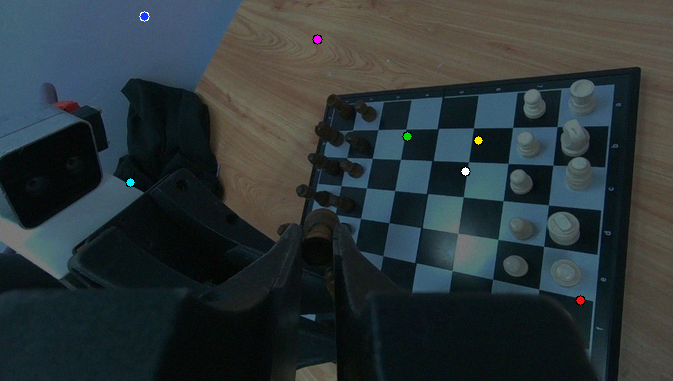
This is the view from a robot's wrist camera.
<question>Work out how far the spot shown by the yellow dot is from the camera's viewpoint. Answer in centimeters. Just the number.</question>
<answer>29.7</answer>
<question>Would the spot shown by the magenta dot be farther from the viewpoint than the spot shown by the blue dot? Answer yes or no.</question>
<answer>no</answer>
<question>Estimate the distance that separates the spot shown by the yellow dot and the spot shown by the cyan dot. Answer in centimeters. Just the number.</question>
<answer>49.6</answer>
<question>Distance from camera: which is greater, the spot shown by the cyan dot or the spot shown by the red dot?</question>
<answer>spot shown by the cyan dot</answer>
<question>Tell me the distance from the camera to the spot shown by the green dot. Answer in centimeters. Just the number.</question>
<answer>33.7</answer>
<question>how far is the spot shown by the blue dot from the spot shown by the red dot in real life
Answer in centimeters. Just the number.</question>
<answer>67.6</answer>
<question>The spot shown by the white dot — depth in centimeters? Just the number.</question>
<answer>29.7</answer>
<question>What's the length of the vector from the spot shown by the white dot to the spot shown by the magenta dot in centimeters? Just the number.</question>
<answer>28.9</answer>
